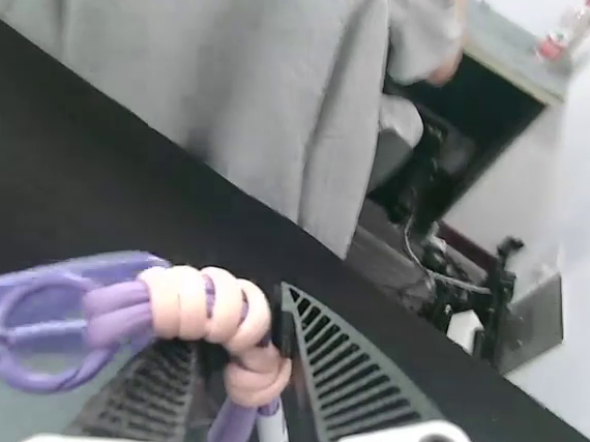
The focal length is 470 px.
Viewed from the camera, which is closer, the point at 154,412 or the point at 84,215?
the point at 154,412

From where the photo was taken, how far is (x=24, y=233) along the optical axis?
0.345m

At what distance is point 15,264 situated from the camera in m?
0.328

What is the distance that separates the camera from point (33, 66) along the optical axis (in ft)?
1.501

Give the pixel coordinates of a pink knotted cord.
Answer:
(200, 302)

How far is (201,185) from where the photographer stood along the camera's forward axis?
0.439 m

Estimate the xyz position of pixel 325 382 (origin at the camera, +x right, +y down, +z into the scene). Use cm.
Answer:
(0.6, 3.3, 9.5)

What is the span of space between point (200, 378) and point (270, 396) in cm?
2.6

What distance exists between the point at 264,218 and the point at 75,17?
30.5 centimetres

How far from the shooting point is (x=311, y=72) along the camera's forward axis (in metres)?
0.444

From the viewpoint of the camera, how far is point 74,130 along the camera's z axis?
0.425 metres

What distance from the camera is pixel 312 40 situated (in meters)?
0.427

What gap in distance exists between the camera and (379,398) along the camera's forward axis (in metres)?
0.090

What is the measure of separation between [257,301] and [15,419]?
232 millimetres

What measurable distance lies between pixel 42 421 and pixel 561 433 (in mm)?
412

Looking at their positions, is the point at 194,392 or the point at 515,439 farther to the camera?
the point at 515,439

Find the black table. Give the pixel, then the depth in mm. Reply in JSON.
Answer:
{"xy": [60, 154], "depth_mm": 402}

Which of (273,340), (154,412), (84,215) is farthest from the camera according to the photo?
(84,215)

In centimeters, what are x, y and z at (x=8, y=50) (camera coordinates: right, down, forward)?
(-27.6, -16.5, 45.9)
